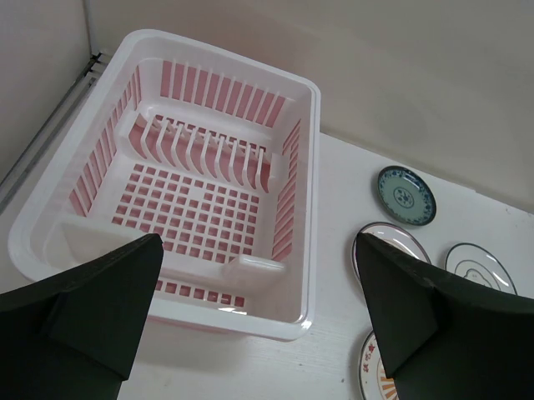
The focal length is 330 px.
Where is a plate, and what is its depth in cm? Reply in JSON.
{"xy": [406, 197], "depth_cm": 71.7}
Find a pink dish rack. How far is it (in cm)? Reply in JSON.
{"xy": [189, 146], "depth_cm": 52.5}
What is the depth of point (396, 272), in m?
0.10
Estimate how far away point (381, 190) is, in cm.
69.8
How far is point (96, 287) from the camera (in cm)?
9.3
